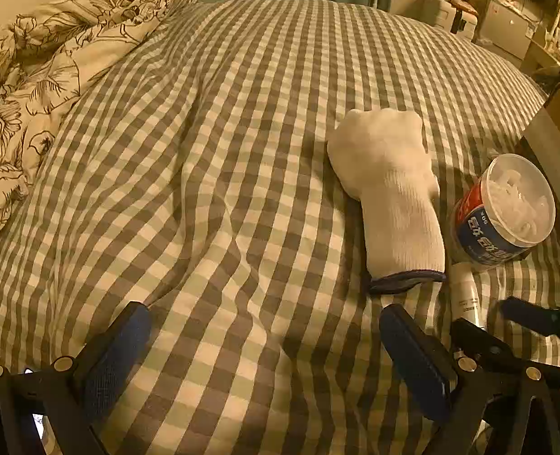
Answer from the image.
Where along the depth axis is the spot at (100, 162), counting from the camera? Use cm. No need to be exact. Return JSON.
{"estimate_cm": 17}

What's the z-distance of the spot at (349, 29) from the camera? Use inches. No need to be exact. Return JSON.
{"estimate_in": 13}

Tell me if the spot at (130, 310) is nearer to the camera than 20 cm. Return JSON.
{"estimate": true}

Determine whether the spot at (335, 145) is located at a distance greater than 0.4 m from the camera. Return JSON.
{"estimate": false}

